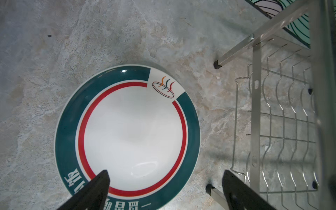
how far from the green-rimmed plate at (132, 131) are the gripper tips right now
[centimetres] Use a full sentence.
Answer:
The distance from the fingertips to the green-rimmed plate at (132, 131) is 10 centimetres.
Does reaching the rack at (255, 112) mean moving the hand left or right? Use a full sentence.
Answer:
Compared with the jaws, the rack at (255, 112) is off to the right.
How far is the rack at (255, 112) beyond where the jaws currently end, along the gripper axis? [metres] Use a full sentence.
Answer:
Counting only the direction the gripper points, the rack at (255, 112) is ahead of the jaw tips by 0.08 metres.
